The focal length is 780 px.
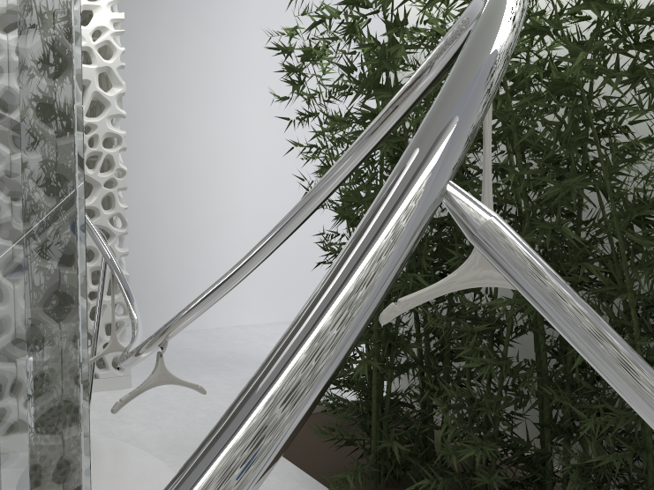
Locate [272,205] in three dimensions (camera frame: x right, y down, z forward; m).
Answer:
(-0.65, -0.47, 9.25)

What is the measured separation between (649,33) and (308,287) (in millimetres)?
6568

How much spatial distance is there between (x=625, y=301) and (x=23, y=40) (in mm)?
2788

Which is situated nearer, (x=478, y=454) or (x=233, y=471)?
(x=233, y=471)

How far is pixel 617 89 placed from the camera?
10.5ft

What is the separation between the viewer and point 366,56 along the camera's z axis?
4.50 metres

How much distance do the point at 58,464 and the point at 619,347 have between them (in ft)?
3.69

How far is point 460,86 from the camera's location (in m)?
0.87

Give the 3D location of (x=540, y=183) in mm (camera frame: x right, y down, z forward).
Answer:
(942, -272, 3484)

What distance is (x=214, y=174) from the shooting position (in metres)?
8.89

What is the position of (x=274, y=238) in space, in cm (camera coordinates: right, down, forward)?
(-17, -2, 255)

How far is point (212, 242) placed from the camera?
8.92 metres

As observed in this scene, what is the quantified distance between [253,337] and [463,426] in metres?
4.96

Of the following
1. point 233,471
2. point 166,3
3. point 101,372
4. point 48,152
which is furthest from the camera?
point 166,3

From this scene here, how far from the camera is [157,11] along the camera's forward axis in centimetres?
845

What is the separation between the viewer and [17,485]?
1.44m

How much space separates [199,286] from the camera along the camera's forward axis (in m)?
8.88

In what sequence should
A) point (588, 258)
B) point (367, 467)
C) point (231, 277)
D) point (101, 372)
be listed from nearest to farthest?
1. point (231, 277)
2. point (588, 258)
3. point (367, 467)
4. point (101, 372)

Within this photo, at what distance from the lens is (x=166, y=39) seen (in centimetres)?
852

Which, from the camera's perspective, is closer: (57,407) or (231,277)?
(57,407)

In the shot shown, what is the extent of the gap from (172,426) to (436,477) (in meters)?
1.94

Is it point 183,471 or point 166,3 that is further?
point 166,3

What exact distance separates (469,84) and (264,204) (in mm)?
8382
